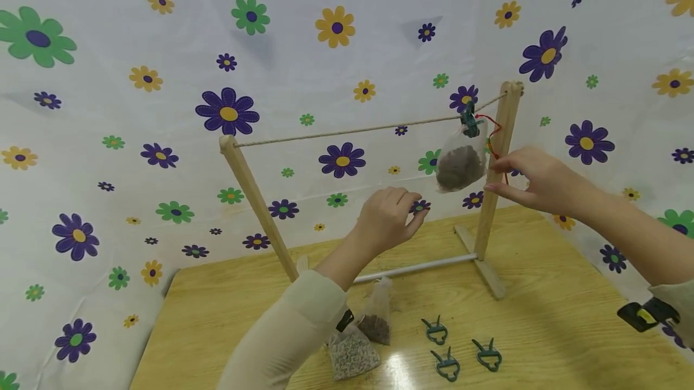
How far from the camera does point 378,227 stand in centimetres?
37.2

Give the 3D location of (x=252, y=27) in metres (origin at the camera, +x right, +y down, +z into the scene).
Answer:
(-0.152, -0.267, 0.397)

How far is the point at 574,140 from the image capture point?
21.95 inches

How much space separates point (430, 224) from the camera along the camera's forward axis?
2.477 ft

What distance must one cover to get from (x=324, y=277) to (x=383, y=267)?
0.36 meters

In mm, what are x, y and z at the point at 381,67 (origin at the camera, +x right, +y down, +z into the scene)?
(40, -244, 477)

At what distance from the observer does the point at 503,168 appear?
0.37 meters

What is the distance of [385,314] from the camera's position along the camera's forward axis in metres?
0.56

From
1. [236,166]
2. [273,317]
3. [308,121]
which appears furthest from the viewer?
[308,121]

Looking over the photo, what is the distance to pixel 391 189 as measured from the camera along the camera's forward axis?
404mm

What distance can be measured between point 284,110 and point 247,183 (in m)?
0.20

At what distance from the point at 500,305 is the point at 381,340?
257 mm

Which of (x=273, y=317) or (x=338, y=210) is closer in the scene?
(x=273, y=317)

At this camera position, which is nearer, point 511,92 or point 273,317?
point 273,317

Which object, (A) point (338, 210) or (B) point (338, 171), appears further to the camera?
(A) point (338, 210)

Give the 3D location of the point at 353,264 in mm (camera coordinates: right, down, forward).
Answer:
(-7, 99, 355)

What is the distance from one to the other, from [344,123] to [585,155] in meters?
0.48

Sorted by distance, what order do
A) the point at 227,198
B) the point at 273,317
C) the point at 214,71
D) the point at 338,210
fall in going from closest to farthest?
the point at 273,317
the point at 214,71
the point at 227,198
the point at 338,210

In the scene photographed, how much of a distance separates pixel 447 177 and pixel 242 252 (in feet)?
1.90

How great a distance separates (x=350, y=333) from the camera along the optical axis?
0.53 metres

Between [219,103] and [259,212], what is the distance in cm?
22.6

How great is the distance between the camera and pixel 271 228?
0.45 m

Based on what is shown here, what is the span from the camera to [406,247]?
28.16 inches
